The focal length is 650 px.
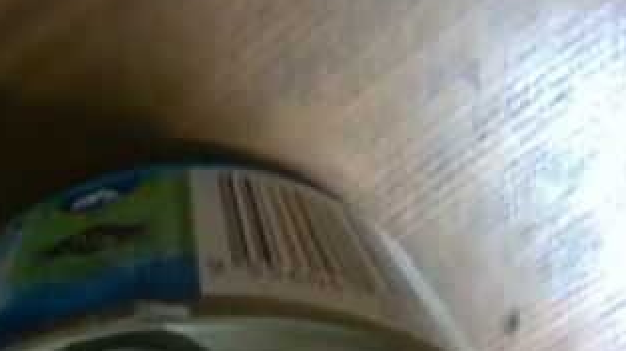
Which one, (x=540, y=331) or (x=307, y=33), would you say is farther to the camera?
(x=540, y=331)

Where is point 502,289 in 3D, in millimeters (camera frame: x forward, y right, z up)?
(97, 26, -16)

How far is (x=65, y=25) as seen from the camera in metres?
0.070

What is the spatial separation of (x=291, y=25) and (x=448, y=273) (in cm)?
4.2

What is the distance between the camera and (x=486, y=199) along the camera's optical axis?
0.091 meters

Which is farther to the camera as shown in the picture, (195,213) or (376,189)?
(376,189)

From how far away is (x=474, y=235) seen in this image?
9.2 centimetres

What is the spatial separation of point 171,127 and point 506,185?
4.4cm

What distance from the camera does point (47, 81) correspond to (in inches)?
2.84

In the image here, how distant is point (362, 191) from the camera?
86 millimetres

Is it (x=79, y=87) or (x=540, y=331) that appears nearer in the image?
(x=79, y=87)

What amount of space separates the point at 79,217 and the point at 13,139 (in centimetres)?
1.6

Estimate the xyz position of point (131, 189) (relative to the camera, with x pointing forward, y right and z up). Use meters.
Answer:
(0.071, -0.020, -0.002)

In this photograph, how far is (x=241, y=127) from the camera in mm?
79

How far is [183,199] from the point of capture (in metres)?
0.067

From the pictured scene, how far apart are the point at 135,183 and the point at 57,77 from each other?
0.016 m

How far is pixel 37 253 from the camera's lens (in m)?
0.062

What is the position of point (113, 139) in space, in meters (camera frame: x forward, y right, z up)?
(0.077, -0.024, 0.004)

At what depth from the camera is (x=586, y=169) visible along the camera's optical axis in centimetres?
9.2

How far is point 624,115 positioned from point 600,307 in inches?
1.19
